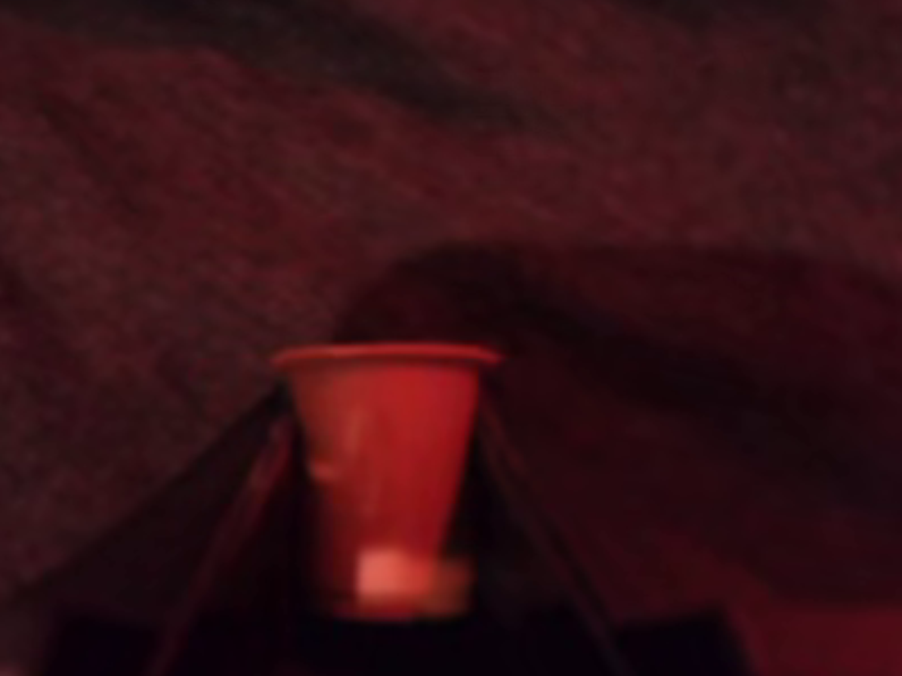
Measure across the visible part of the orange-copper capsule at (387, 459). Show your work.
Real span ≈ 2.8 cm
Opposite edges: (387, 343), (387, 620)
Apparent span = 620 - 343 = 277 px
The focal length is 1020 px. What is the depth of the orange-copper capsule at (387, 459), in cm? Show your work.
Distance = focal length × real span / apparent span = 1020 × 2.8 / 277 = 10.3 cm
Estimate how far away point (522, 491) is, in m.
0.096
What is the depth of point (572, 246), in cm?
15.2
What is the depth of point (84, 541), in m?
0.119
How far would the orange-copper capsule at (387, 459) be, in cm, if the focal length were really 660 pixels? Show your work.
Distance = focal length × real span / apparent span = 660 × 2.8 / 277 = 6.7 cm
